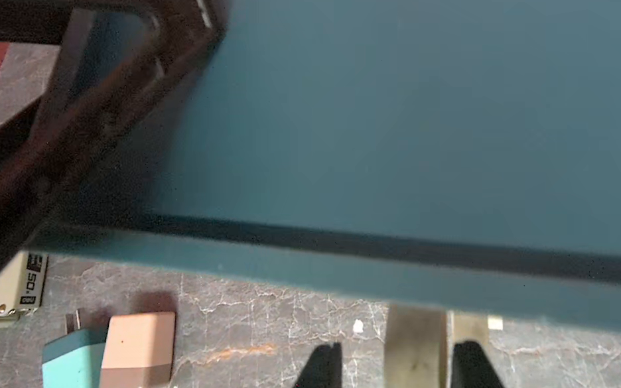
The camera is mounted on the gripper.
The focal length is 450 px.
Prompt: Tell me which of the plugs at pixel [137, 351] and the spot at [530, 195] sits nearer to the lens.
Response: The spot at [530, 195].

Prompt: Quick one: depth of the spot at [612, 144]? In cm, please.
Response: 6.4 centimeters.

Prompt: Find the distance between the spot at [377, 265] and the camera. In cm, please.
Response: 7.4 centimeters.

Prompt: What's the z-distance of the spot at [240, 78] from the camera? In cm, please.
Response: 10.0 centimeters.

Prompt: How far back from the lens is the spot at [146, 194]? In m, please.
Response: 0.105 meters.

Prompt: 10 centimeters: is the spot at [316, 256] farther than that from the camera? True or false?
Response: False.

